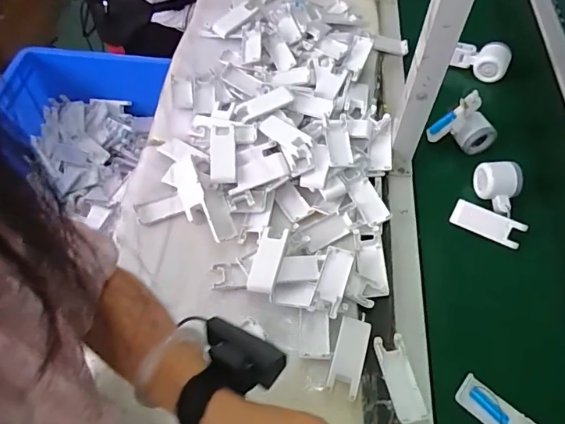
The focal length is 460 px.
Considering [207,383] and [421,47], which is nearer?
[207,383]

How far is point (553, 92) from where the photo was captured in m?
0.84

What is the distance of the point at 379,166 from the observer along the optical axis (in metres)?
0.74

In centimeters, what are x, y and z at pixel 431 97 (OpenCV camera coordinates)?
(21.3, -16.3, 66.0)

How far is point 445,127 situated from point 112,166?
69.4 cm

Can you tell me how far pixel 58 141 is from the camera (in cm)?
102.6

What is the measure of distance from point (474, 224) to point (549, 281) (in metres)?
0.15

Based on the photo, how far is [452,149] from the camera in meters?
0.79

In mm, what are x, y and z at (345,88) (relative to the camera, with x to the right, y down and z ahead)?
(109, -215, 801)

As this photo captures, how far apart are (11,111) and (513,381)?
3.778ft

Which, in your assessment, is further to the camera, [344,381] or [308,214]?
[308,214]

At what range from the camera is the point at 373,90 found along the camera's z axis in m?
0.86

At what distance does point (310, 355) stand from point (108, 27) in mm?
959

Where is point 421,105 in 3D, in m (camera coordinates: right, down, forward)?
(0.203, -0.156, 0.678)

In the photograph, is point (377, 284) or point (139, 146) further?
point (139, 146)

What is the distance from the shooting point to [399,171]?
0.76 m

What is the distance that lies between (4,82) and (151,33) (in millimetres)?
354

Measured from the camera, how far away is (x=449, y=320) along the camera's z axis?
2.586 feet

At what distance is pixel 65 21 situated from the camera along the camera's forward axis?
3.792 feet

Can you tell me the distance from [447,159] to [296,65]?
1.063 feet

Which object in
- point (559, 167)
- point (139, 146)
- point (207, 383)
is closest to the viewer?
point (207, 383)

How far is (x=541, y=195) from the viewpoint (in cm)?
75.2

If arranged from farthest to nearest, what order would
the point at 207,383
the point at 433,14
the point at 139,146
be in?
the point at 139,146 > the point at 433,14 > the point at 207,383
